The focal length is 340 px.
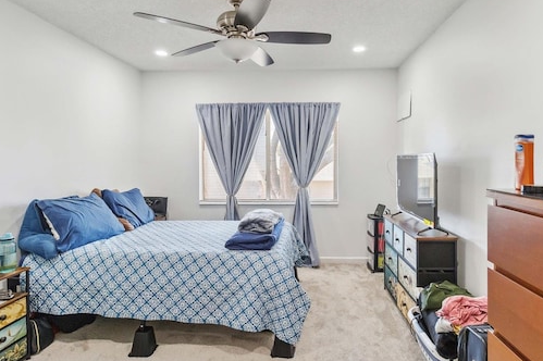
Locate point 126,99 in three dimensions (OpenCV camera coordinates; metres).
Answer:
(-1.88, -1.06, 4.66)

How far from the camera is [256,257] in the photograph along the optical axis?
2549 millimetres

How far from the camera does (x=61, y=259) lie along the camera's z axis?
2.74 metres

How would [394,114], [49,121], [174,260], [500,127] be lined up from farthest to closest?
[394,114]
[49,121]
[174,260]
[500,127]

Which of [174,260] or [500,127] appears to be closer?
[500,127]

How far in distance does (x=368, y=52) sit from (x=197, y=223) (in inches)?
109

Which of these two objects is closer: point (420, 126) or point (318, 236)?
point (420, 126)

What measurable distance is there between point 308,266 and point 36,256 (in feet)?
9.75

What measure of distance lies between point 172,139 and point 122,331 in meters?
2.76

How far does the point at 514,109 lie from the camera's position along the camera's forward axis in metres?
2.01

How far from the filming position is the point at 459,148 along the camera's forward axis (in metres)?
2.73

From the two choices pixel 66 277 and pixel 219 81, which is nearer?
pixel 66 277

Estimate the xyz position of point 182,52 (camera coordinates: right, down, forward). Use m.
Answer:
(-0.74, -1.08, 2.97)

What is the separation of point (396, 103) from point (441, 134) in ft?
5.34

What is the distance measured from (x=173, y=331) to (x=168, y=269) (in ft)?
2.20

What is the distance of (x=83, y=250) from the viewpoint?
2779mm

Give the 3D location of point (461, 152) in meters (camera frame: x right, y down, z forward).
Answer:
(1.55, -0.23, 2.69)

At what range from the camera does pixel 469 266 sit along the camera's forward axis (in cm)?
256

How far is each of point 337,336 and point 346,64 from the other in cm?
328

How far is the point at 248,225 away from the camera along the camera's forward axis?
2884 millimetres

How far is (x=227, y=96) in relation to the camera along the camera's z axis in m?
4.87

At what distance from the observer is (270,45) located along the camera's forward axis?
3.79m

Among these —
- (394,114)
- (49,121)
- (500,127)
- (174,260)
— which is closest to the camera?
(500,127)
